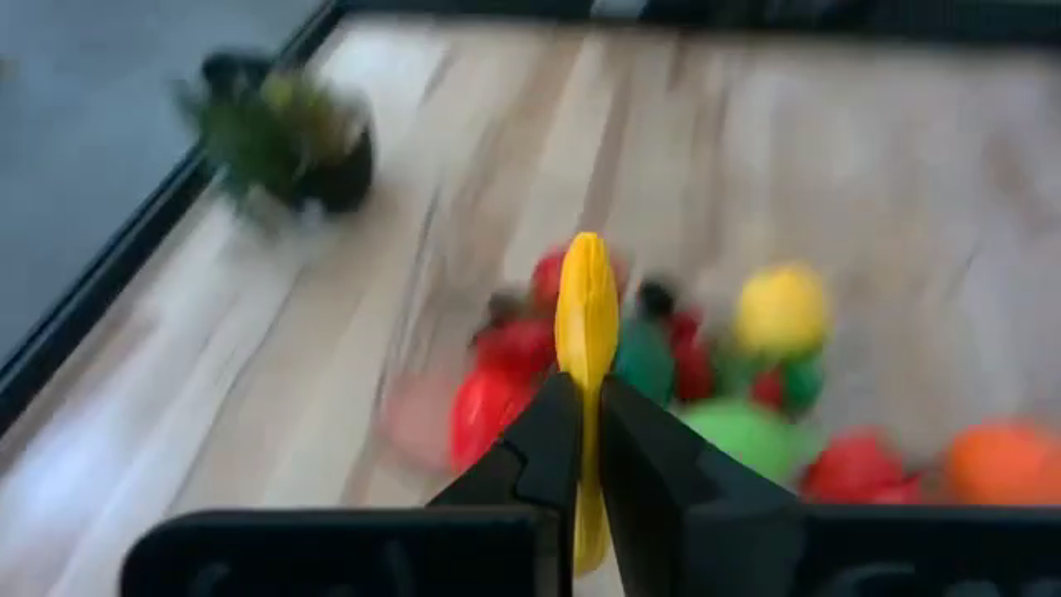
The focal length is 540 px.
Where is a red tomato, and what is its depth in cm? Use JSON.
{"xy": [494, 397], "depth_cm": 26.1}
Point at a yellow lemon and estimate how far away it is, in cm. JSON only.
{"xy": [783, 305], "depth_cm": 28.5}
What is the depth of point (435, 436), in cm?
30.9
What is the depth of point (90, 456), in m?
0.320
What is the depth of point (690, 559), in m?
0.055
